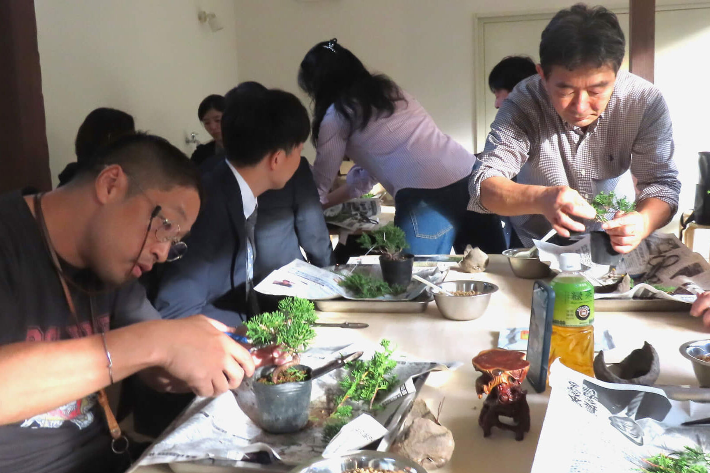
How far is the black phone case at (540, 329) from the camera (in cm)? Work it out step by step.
Endpoints: (544, 280), (535, 390)
Real size ≈ 20.3 cm
Size in the image = √((544 − 535)² + (390 − 280)²) = 110 px
Focal length ≈ 650 px
Depth = focal length × real size ÷ size in the image = 650 × 20.3 ÷ 110 = 120.0 cm
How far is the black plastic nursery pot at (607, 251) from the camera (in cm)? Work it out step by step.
Endpoints: (603, 230), (603, 265)
Real size ≈ 10.9 cm
Size in the image = 265 − 230 = 35 px
Depth = focal length × real size ÷ size in the image = 650 × 10.9 ÷ 35 = 202.4 cm
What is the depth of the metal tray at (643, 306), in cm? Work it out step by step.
Endpoints: (594, 305), (691, 305)
Real size ≈ 25.5 cm
Size in the image = 691 − 594 = 97 px
Depth = focal length × real size ÷ size in the image = 650 × 25.5 ÷ 97 = 170.9 cm
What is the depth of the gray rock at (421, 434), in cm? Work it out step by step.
Endpoints: (423, 400), (395, 453)
Real size ≈ 8.4 cm
Size in the image = √((423 − 395)² + (453 − 400)²) = 60 px
Depth = focal length × real size ÷ size in the image = 650 × 8.4 ÷ 60 = 91.0 cm
